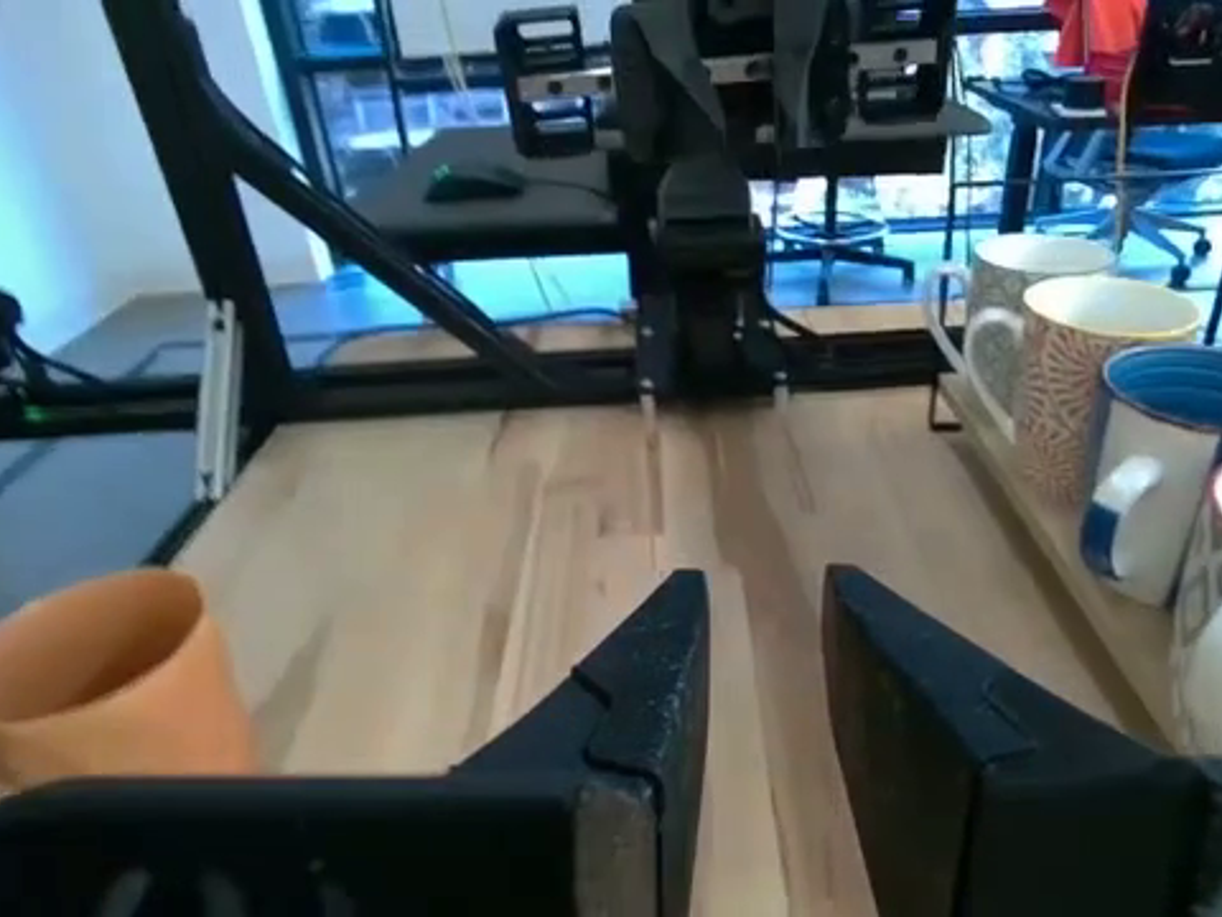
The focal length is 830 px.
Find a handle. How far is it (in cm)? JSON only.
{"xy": [1134, 480], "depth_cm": 33.1}
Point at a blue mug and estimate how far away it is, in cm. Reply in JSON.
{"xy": [1200, 406], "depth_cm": 35.4}
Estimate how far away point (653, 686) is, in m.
0.072
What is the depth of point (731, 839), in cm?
34.4
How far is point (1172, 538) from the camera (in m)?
0.337
